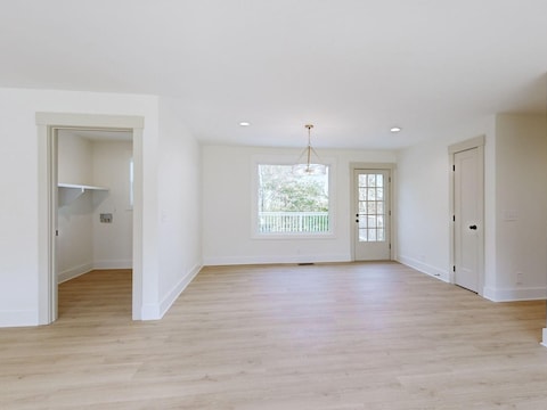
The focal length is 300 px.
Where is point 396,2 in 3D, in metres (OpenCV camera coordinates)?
(0.70, -1.15, 1.67)

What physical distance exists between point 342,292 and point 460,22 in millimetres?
3254

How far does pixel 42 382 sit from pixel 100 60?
2.39 metres

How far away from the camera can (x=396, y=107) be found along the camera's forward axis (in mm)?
3456

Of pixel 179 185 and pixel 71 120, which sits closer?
pixel 71 120

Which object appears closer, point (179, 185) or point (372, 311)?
point (372, 311)

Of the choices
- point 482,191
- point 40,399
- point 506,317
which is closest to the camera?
point 40,399

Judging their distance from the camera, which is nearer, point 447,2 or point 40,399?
point 447,2

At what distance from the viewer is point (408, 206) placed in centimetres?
583

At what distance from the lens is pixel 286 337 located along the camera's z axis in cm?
273

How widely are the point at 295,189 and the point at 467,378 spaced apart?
181 inches

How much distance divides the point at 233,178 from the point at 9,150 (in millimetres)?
3405

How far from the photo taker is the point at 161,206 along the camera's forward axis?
3.35 m

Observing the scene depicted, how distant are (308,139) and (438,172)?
88.7 inches

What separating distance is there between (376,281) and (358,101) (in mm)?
2758

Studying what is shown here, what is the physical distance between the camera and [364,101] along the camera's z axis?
3.27m

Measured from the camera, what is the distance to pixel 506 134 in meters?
3.61

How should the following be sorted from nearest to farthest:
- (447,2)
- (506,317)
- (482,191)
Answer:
(447,2), (506,317), (482,191)

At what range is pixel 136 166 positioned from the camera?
322 centimetres

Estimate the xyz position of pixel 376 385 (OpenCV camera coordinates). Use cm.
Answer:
(70, 121, 198)

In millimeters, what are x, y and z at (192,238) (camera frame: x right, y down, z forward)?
(-1322, 553, 5030)

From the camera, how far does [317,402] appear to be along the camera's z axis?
1.83 metres

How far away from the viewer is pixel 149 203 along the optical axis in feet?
10.6
